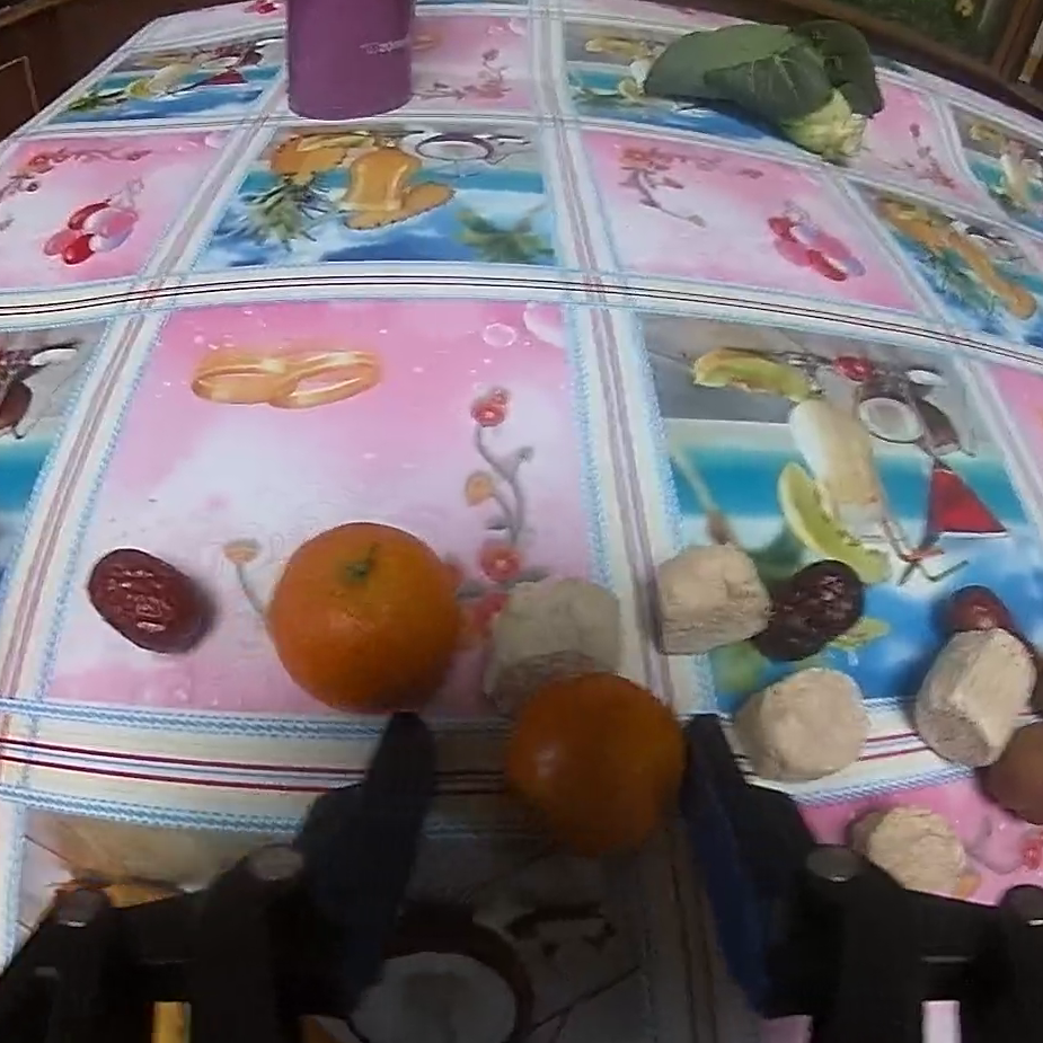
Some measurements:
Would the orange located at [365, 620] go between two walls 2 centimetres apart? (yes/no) No
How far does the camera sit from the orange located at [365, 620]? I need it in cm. 11.3 centimetres
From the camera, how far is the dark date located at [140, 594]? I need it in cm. 12.2 centimetres
